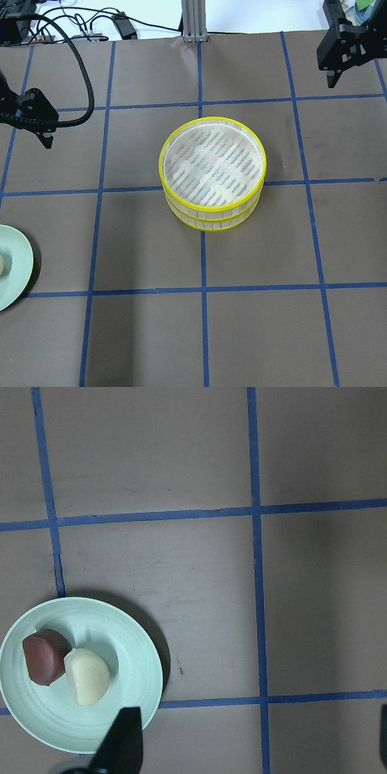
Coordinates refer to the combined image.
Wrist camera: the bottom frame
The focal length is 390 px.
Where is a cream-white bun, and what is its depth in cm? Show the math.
Pixel: (89, 675)
Edge pixels: (79, 648), (97, 701)
Apparent size = √((97 − 79)² + (701 − 648)²) = 56 px
Physical size ≈ 6.6 cm
Depth = focal length × physical size / apparent size = 390 × 6.6 / 56 = 46.0 cm
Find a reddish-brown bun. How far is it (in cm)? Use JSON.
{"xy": [43, 657], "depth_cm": 45.0}
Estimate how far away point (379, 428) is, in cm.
44.1
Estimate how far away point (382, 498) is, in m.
0.454
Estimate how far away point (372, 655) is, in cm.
48.7
